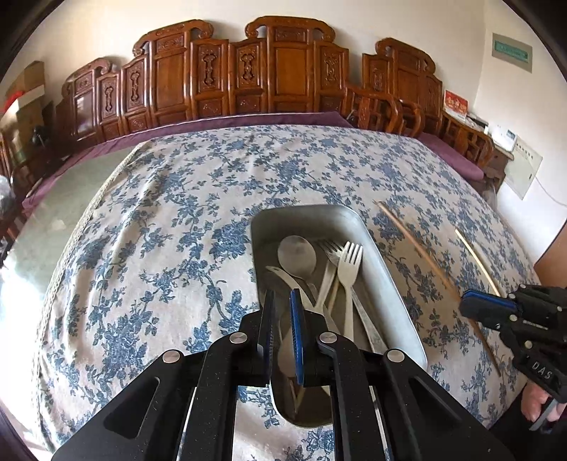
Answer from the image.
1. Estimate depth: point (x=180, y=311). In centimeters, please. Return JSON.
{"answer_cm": 20.5}
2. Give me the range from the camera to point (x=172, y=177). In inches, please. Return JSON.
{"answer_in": 15.0}
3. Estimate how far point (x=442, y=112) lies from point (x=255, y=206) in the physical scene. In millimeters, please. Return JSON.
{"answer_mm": 1708}
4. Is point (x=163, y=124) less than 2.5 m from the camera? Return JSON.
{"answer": true}
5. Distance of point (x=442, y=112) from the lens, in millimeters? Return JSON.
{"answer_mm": 1084}
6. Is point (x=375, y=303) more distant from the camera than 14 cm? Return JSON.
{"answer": true}
